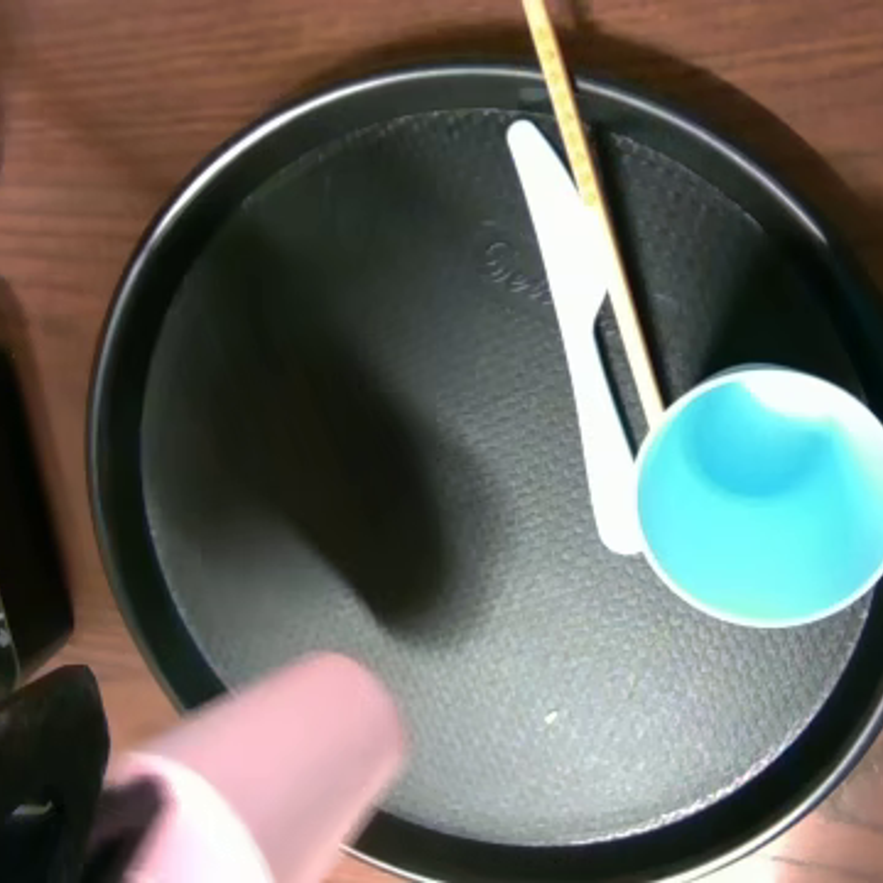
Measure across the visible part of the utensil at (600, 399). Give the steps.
Real size ~ 16.8 cm
Opposite edges: (539, 131), (636, 552)
Size in pixels = sqrt((636 - 539)**2 + (552 - 131)**2) = 432 px
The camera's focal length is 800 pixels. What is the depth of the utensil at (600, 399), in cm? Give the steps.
Distance = focal length * real size / size in pixels = 800 * 16.8 / 432 = 31.1 cm
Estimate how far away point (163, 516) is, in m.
0.385
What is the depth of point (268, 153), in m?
0.318
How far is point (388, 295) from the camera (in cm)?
33.1
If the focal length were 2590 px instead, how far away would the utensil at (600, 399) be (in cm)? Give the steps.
Distance = focal length * real size / size in pixels = 2590 * 16.8 / 432 = 100.7 cm
